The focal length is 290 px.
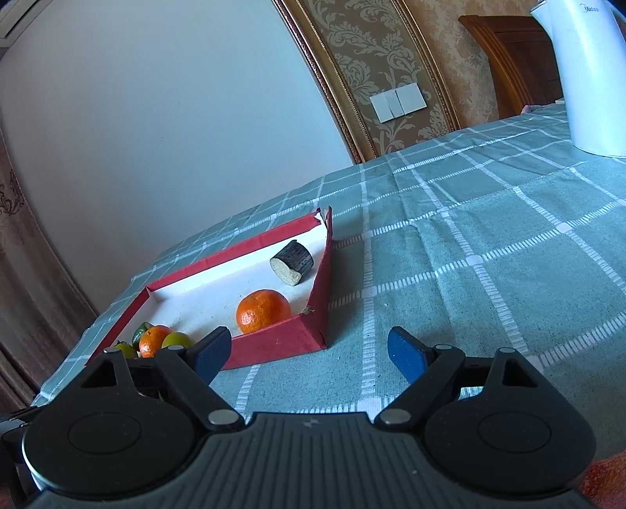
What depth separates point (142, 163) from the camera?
0.86 m

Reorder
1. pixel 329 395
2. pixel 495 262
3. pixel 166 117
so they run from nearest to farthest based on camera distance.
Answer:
1. pixel 329 395
2. pixel 495 262
3. pixel 166 117

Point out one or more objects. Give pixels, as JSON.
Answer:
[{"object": "white kettle", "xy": [587, 74]}]

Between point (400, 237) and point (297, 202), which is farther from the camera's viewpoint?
point (297, 202)

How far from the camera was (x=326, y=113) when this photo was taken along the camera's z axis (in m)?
0.83

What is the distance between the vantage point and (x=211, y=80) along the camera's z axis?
2.523 feet

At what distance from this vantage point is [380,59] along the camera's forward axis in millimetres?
732

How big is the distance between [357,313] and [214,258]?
0.25 m

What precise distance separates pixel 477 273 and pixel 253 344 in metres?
0.17

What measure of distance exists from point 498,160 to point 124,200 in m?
1.11

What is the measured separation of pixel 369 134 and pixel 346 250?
2.134 ft

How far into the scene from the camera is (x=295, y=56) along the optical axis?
0.74m

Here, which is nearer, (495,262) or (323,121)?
(495,262)

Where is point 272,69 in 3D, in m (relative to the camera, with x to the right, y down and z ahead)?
(-0.118, -0.595, 0.764)

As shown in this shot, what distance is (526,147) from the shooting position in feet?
1.11

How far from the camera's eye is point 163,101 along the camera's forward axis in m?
0.79

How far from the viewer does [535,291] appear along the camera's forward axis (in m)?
0.15

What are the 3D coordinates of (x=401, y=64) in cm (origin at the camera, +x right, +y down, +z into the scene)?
(28.9, -62.1, 74.2)
